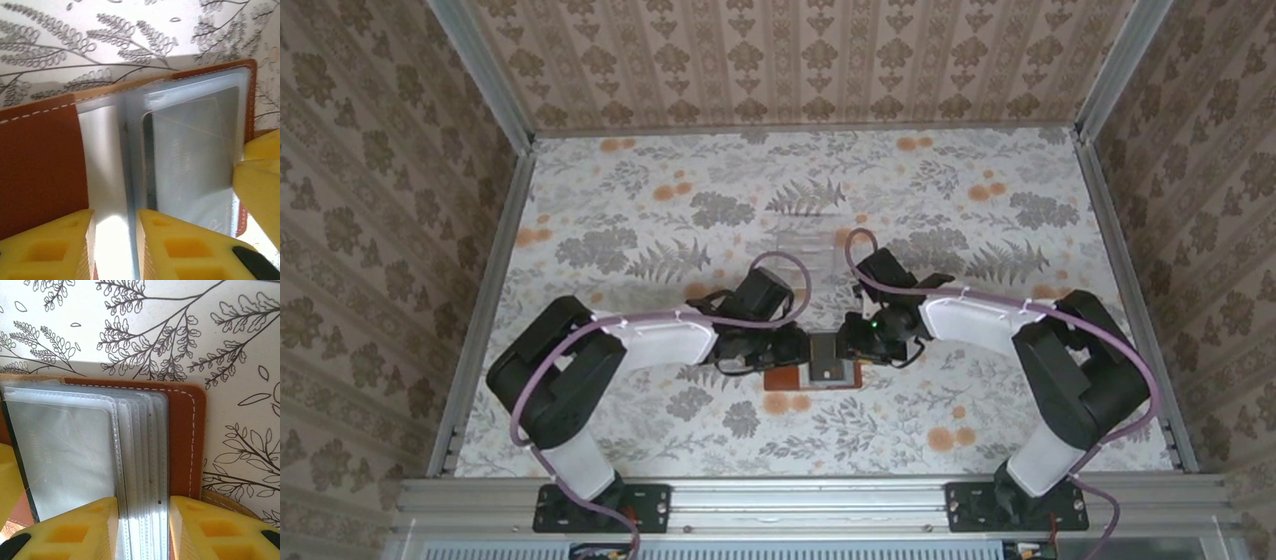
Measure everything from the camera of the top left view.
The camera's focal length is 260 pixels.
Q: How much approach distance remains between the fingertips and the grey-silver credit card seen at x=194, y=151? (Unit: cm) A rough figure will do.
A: 2cm from the fingertips.
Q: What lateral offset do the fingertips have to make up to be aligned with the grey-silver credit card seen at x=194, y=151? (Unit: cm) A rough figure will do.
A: Probably 3cm to the right.
